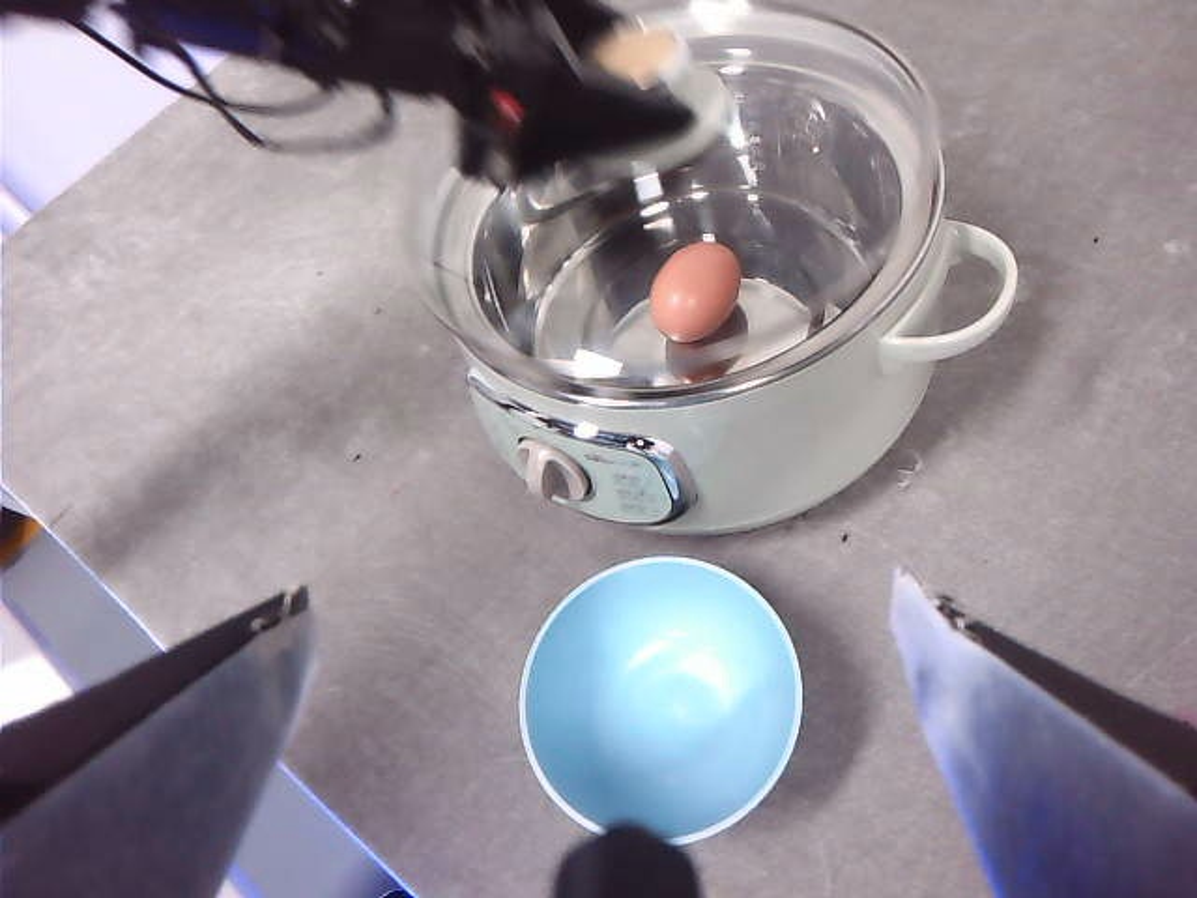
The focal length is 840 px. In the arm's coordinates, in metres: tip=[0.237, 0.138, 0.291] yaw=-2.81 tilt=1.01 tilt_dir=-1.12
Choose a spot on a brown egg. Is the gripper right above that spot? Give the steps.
Brown egg: pixel (694, 290)
Spot straight below the gripper: (727, 895)
Gap right in the picture: about 0.010 m, ignoring height (the point only appears left of the landing spot because of the viewpoint)
Gap up in the picture: about 0.259 m
Picture right, in the arm's axes = (cos(yaw), sin(yaw)) = (cos(-2.81), sin(-2.81)) = (-0.946, -0.326)
Picture up, in the arm's axes = (-sin(yaw), cos(yaw)) = (0.326, -0.946)
Move = gap right * picture right + gap up * picture up = 0.010 * (-0.946, -0.326) + 0.259 * (0.326, -0.946) = (0.075, -0.248) m
New position = tip + move = (0.237, 0.138) + (0.075, -0.248) = (0.312, -0.110) m
Length of the move = sqrt(0.075^2 + (-0.248)^2) = 0.259 m
Lined up (within 0.02 m)? 0.259 >= 0.02, so no
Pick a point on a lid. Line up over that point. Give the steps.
Lid: pixel (490, 227)
Spot straight below the gripper: (727, 895)
Gap right in the picture: about -0.093 m
Gap up in the picture: about 0.295 m
Picture right, in the arm's axes = (cos(yaw), sin(yaw)) = (cos(-2.81), sin(-2.81)) = (-0.946, -0.326)
Picture up, in the arm's axes = (-sin(yaw), cos(yaw)) = (0.326, -0.946)
Move = gap right * picture right + gap up * picture up = -0.093 * (-0.946, -0.326) + 0.295 * (0.326, -0.946) = (0.184, -0.249) m
New position = tip + move = (0.237, 0.138) + (0.184, -0.249) = (0.421, -0.111) m
Length of the move = sqrt(0.184^2 + (-0.249)^2) = 0.310 m
Lined up before the move (within 0.02 m)? 0.310 >= 0.02, so no
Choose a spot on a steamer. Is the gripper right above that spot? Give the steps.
Steamer: pixel (807, 423)
Spot straight below the gripper: (727, 895)
Gap right in the picture: about 0.053 m
Gap up in the picture: about 0.159 m
Picture right, in the arm's axes = (cos(yaw), sin(yaw)) = (cos(-2.81), sin(-2.81)) = (-0.946, -0.326)
Picture up, in the arm's axes = (-sin(yaw), cos(yaw)) = (0.326, -0.946)
Move = gap right * picture right + gap up * picture up = 0.053 * (-0.946, -0.326) + 0.159 * (0.326, -0.946) = (0.002, -0.168) m
New position = tip + move = (0.237, 0.138) + (0.002, -0.168) = (0.239, -0.030) m
Length of the move = sqrt(0.002^2 + (-0.168)^2) = 0.168 m
Lined up (within 0.02 m)? 0.168 >= 0.02, so no
